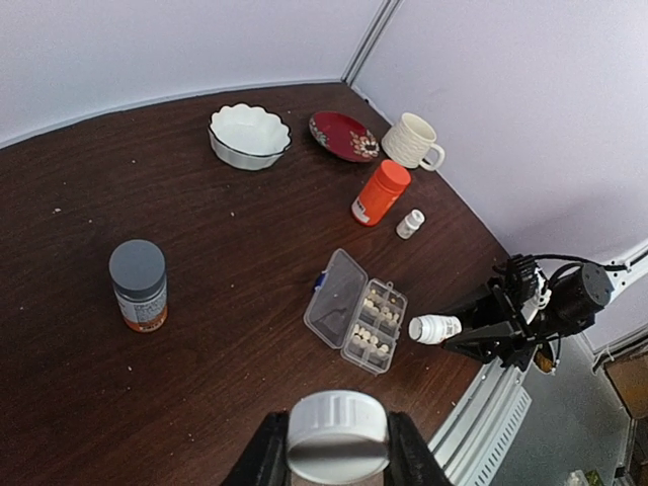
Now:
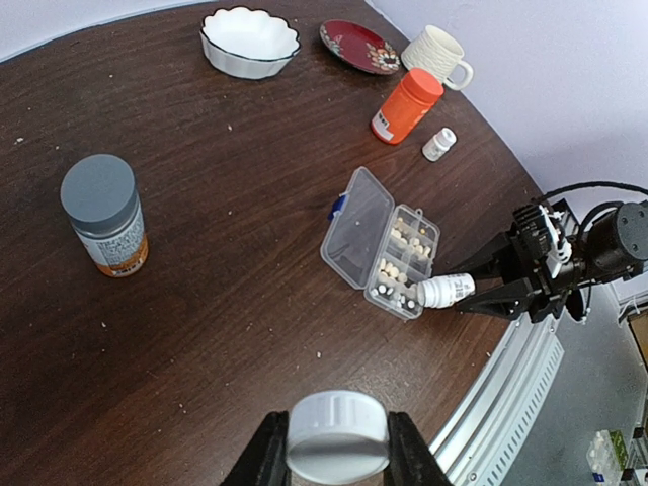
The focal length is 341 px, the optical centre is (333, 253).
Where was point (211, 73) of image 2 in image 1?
[217, 164]
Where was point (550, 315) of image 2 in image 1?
[516, 368]
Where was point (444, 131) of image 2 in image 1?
[414, 212]
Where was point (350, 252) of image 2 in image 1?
[329, 319]
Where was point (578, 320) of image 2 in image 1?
[547, 371]
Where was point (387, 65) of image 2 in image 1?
[368, 152]
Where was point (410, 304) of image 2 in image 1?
[380, 361]
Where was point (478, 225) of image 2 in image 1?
[445, 293]
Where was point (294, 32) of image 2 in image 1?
[286, 128]
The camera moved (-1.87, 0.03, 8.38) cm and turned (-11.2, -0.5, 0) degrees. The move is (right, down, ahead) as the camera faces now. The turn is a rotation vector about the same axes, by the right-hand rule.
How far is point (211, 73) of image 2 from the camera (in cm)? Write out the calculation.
In image 1: (217, 164)
Lens distortion: too large to triangulate
Depth by eye: about 38.6 cm
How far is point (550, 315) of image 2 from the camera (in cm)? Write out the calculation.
In image 1: (516, 368)
Lens distortion: too large to triangulate
Depth by eye: about 47.4 cm
